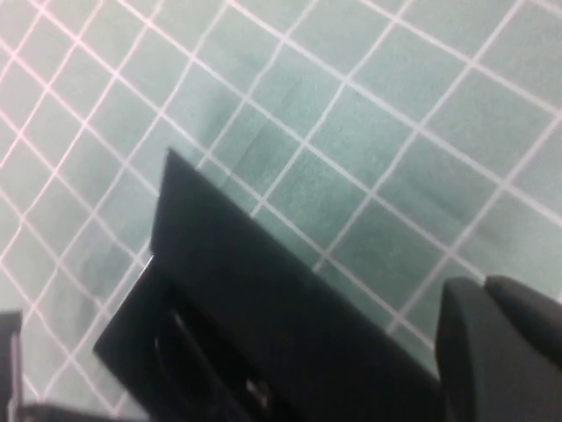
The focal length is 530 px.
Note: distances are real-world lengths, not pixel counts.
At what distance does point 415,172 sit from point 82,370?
23.8 centimetres

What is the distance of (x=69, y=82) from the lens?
377 mm

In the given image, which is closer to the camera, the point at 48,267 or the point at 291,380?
the point at 291,380

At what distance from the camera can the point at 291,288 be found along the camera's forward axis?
0.739 ft

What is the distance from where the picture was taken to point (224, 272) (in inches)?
9.56

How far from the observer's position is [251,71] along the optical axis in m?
0.317

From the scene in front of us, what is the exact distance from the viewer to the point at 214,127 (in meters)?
0.321

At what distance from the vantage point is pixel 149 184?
33.5 cm

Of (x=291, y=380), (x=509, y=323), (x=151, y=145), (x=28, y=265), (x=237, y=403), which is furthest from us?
(x=28, y=265)

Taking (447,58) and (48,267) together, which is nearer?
(447,58)

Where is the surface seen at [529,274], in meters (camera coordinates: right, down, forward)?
(0.114, 0.026, 0.237)

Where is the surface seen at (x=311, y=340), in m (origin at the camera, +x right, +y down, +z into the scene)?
(0.016, 0.052, 0.221)

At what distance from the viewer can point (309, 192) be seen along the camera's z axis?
0.289 m

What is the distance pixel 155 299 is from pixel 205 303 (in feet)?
0.121

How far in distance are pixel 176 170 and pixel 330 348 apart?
4.37 inches

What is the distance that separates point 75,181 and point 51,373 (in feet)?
0.418

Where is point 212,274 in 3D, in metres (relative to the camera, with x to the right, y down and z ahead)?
(-0.029, 0.027, 0.247)

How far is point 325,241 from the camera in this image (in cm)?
28.0

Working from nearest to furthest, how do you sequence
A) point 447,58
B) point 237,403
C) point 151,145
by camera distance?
1. point 237,403
2. point 447,58
3. point 151,145

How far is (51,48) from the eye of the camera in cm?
38.9

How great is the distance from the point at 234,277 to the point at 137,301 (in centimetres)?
6.9

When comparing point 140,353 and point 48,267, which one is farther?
point 48,267

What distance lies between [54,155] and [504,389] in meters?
0.363
